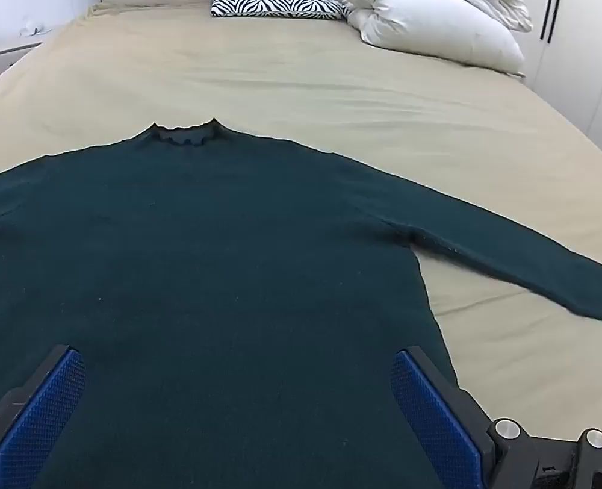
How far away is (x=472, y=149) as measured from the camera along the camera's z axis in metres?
0.64

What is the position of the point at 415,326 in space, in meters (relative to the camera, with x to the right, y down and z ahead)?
(0.106, 0.074, 0.326)

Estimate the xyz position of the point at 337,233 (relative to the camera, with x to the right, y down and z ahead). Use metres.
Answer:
(0.040, -0.012, 0.404)

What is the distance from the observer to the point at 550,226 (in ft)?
1.64

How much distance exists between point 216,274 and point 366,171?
0.27 m

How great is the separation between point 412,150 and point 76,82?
73.7cm

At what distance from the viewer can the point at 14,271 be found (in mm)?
294

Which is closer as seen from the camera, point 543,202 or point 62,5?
point 543,202

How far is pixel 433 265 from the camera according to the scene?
0.39m

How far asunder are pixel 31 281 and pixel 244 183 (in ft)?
0.88

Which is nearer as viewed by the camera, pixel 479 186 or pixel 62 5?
pixel 479 186

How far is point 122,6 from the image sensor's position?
154.1 cm

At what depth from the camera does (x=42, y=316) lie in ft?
0.89

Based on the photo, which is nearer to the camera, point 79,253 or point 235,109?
point 79,253

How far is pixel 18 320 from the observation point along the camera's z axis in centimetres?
26.0

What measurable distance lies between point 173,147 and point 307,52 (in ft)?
2.27

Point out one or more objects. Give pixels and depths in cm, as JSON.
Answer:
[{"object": "bundled white duvet", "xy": [435, 5], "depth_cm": 105.0}, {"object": "bed", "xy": [308, 95], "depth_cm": 72.3}, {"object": "zebra-print pillow", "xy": [279, 5], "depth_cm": 143.5}]

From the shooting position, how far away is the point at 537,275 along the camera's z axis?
0.40 m
